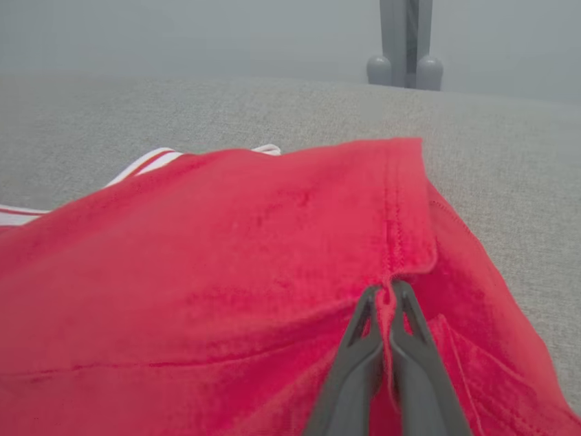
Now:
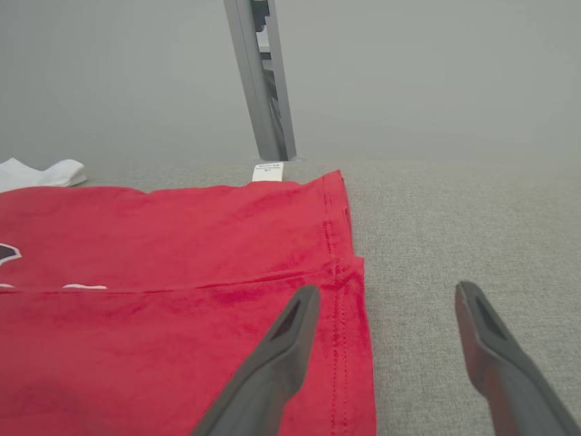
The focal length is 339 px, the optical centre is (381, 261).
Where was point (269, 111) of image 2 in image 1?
out of view
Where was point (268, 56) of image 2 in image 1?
out of view
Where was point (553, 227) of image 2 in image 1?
out of view
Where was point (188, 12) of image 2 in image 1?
out of view
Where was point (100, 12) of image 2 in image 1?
out of view
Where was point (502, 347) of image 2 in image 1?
on the gripper
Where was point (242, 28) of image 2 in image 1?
out of view
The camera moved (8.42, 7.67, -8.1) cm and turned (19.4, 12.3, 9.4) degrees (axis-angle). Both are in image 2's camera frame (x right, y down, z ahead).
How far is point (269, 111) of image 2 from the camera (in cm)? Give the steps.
Match in image 1: out of view, so can't triangulate
Estimated depth: about 58.9 cm
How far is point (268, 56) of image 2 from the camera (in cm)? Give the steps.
Match in image 1: out of view, so can't triangulate
Estimated depth: about 54.2 cm
